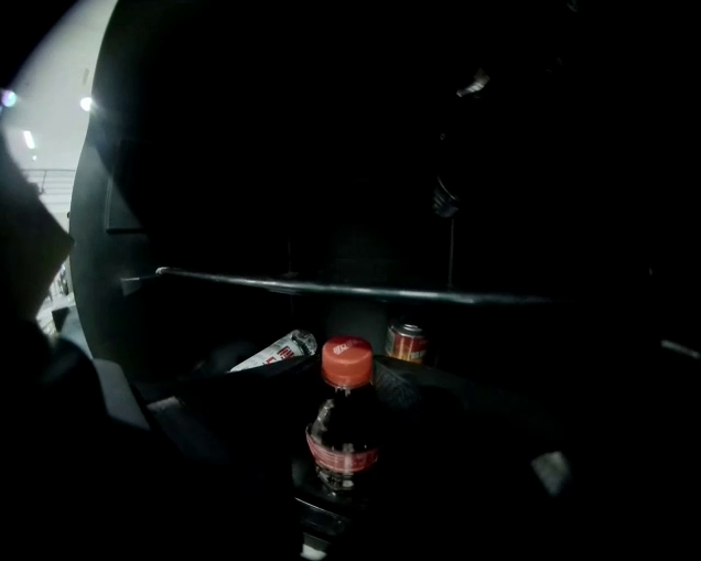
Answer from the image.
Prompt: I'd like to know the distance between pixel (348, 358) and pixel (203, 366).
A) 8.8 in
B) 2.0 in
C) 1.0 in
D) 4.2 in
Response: A)

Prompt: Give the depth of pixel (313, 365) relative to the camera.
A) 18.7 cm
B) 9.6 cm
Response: B)

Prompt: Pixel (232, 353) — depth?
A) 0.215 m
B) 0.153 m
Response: A)

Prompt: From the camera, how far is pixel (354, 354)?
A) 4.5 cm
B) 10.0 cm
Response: B)

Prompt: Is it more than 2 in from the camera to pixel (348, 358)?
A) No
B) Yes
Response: B)

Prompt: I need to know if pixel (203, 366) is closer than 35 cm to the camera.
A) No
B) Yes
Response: B)

